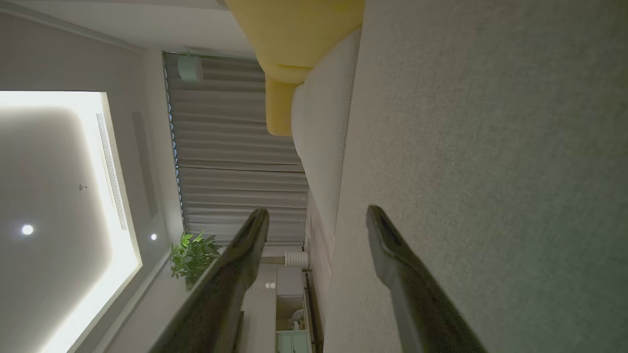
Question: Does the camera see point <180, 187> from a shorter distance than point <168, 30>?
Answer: No.

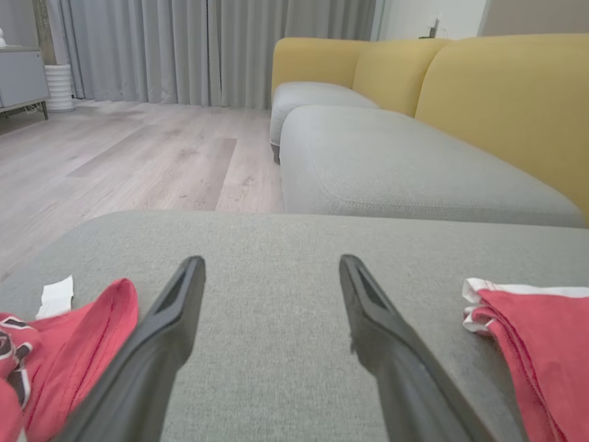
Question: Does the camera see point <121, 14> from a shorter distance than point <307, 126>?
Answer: No.

